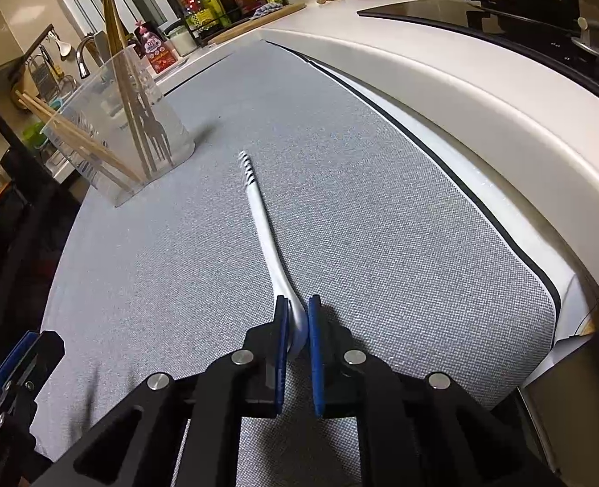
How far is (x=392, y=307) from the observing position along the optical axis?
0.386 feet

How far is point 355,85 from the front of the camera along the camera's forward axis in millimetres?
240

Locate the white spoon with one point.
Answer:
(268, 237)

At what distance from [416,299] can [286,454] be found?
91mm

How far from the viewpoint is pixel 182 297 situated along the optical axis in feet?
0.55

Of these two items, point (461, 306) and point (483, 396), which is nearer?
point (483, 396)

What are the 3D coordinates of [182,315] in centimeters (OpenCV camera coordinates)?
(-7.5, 4.6, 16.0)

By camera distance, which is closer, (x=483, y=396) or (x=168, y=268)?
(x=483, y=396)

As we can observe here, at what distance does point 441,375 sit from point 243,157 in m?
0.23

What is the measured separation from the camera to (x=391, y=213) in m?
0.15

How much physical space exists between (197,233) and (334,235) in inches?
4.28

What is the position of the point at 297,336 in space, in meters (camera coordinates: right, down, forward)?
(-0.001, 0.044, 0.123)

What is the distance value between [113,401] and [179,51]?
128.4 cm

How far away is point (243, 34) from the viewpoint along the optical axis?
585 millimetres

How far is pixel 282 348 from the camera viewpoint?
8.8cm

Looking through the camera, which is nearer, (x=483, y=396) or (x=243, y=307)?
(x=483, y=396)

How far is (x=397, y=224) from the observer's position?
5.60 inches

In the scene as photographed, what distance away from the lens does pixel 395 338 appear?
109 millimetres
